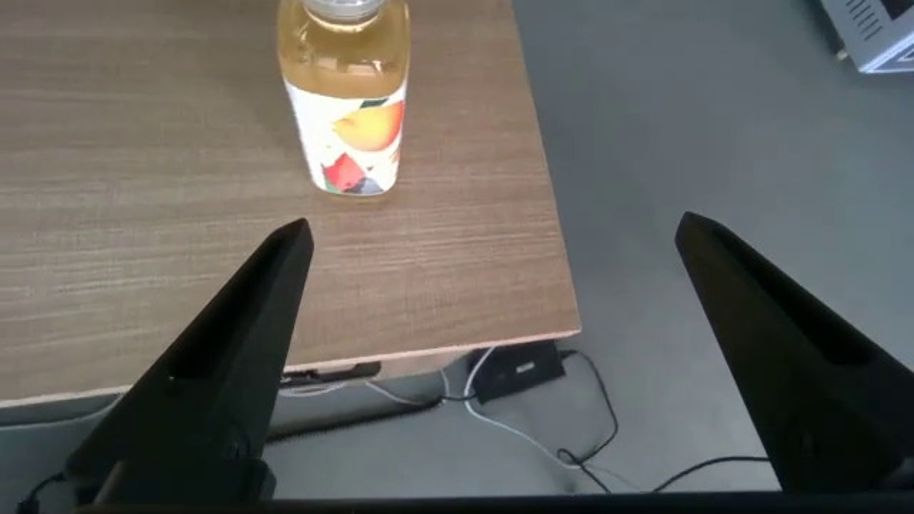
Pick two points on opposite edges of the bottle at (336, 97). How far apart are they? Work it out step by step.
Actual size ≈ 5.6 cm
Edge pixels: (290, 97), (404, 97)
Apparent size = 404 - 290 = 114 px
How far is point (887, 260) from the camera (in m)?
1.447
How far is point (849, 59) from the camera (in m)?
1.707
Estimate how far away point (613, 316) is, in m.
1.216
